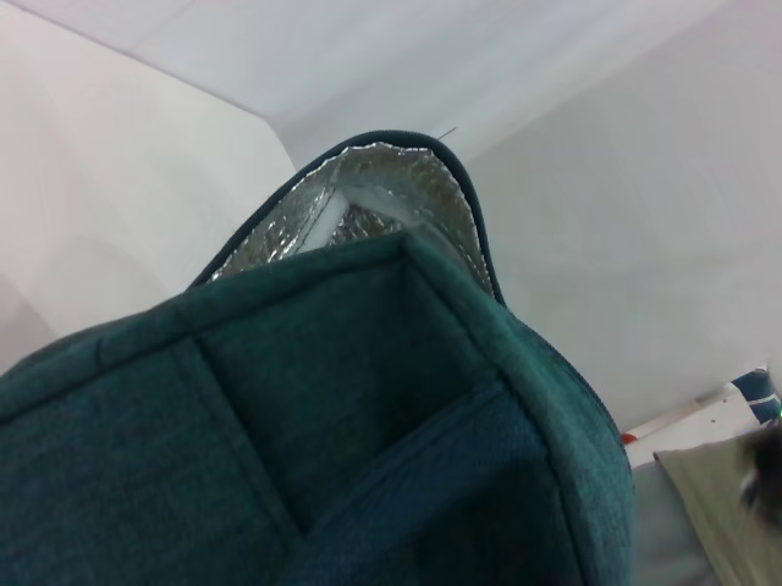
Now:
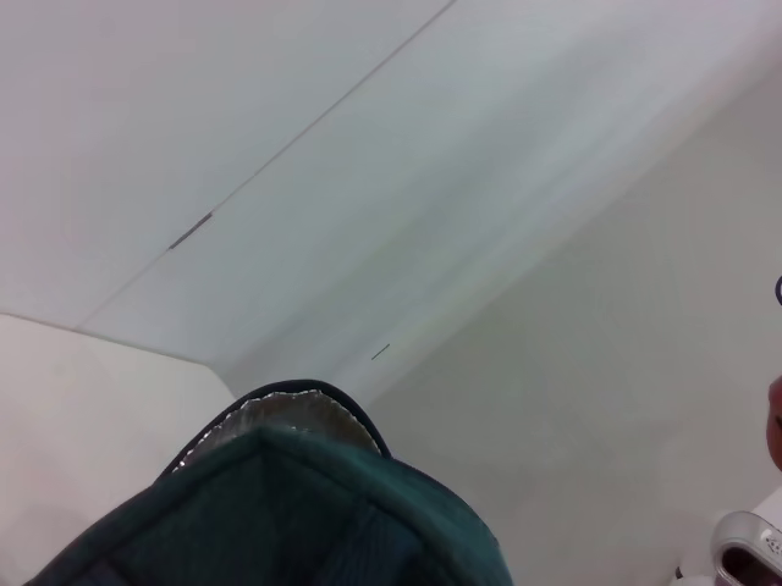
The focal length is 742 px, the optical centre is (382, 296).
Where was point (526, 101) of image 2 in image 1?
out of view
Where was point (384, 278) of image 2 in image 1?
[470, 50]
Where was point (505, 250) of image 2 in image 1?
[607, 38]
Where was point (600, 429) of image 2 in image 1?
[660, 248]
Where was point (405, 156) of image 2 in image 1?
out of view
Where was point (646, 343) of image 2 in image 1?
[734, 166]
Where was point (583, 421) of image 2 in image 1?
[644, 238]
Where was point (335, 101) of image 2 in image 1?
out of view
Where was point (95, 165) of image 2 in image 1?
out of view
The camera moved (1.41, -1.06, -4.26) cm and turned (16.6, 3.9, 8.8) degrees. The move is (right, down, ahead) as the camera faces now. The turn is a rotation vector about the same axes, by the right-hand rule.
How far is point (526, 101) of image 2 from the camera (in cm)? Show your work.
Same point in image 1: out of view, so can't triangulate
Estimated depth ≈ 83.2 cm
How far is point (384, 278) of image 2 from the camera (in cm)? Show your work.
Same point in image 1: (470, 50)
Lens distortion: small
With the camera's turn undone = (470, 50) rotated by (-16.6, -3.9, -8.8) degrees = (395, 267)
Shift in x = 395 - 384 = 11 px
Pixels from centre = 395 - 382 = 13 px
Depth = (focal length · move right - pixels from centre · move ahead) / shift = (742 · 1.41 - 13 · (-4.26)) / 11 = (1046.22 - (-55.38)) / 11 = 1101.6 / 11 = 100.1 cm
